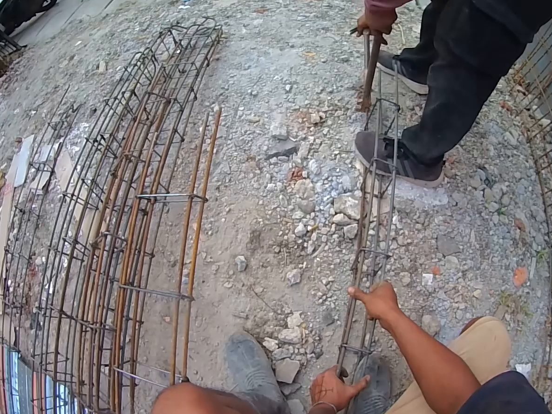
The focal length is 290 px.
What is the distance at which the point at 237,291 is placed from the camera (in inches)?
28.22

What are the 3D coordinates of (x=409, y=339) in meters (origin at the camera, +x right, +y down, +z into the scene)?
(0.210, 0.203, 0.378)

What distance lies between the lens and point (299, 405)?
0.575 meters

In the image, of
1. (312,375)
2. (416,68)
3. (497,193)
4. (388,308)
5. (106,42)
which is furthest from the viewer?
(106,42)

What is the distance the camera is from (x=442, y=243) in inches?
26.65

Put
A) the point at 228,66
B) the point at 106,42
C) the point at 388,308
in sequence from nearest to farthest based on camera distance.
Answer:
the point at 388,308 < the point at 228,66 < the point at 106,42

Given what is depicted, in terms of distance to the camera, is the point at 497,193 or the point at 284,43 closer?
the point at 497,193

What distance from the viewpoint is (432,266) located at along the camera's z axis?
2.192 feet

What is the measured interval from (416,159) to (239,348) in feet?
2.048

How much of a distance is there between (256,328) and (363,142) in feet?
1.832

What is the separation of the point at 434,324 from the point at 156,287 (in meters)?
0.752

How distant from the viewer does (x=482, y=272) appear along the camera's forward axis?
0.631 m

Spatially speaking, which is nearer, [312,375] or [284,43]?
[312,375]

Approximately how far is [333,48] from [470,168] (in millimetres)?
689

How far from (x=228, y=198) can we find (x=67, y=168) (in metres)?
0.706

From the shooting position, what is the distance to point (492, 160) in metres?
0.734

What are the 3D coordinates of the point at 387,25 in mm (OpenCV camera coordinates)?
(262, -434, 540)

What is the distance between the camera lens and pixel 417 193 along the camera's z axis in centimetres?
73.8

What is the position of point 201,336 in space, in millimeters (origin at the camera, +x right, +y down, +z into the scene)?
(-196, 340, 681)

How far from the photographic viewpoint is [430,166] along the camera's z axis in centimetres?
63.8

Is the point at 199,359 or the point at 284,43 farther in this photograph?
the point at 284,43

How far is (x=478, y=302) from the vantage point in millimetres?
604

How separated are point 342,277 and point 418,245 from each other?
9.01 inches
